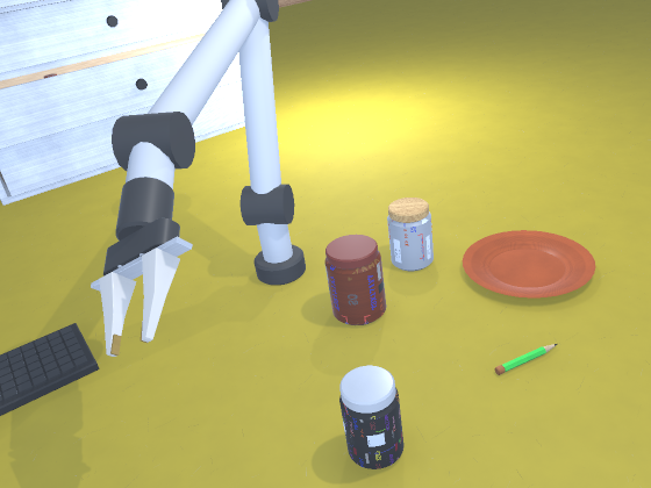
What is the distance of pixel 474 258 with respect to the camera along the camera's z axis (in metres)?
0.945

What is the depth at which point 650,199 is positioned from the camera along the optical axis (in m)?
1.057

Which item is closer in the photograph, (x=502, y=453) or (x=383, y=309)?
(x=502, y=453)

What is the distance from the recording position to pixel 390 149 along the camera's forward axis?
4.746 ft

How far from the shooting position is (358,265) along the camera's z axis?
80.3 centimetres

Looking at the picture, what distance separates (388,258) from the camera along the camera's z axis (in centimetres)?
100.5

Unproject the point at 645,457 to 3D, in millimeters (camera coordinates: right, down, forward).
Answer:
(328, 218, 602)

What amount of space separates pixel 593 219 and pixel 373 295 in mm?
461

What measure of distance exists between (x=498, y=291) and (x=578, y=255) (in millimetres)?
162

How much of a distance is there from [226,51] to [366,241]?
321 millimetres

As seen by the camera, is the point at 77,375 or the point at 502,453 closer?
the point at 502,453

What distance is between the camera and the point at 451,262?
968mm

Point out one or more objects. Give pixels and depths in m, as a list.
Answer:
- jar (355, 279): 0.810 m
- pencil (523, 359): 0.736 m
- plate (529, 264): 0.924 m

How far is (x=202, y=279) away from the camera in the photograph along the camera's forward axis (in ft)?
3.379

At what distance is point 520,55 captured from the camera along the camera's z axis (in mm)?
2069

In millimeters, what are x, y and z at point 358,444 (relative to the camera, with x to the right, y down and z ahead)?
(35, 209, 618)

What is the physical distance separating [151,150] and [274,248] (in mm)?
353

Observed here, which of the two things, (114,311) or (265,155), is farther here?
(265,155)
